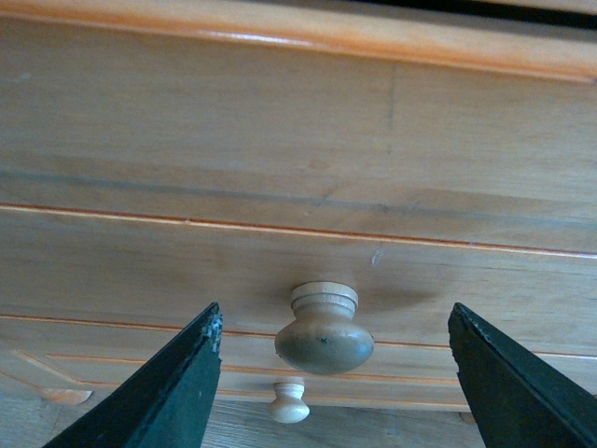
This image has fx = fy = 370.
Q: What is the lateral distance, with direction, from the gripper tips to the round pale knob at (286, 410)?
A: Close to 15 mm to the left.
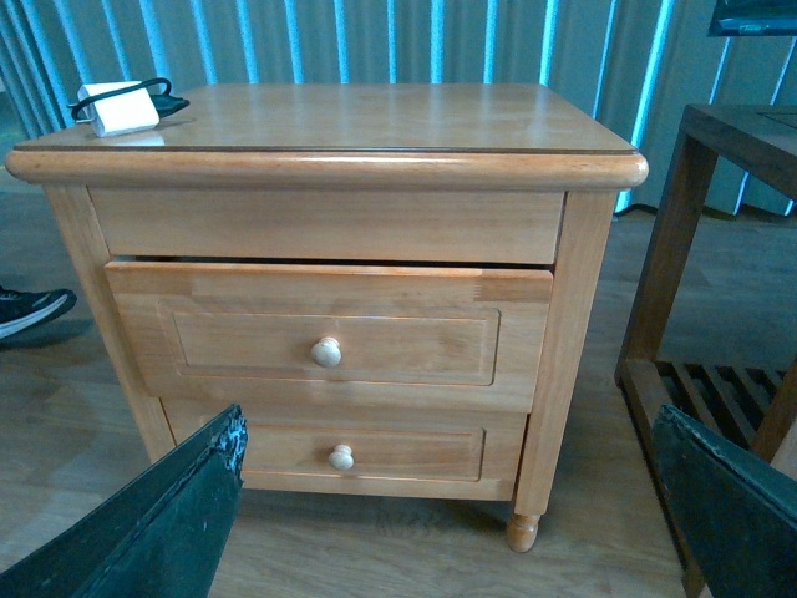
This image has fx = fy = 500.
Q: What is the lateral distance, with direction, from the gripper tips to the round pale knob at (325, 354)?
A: Close to 75 mm to the left.
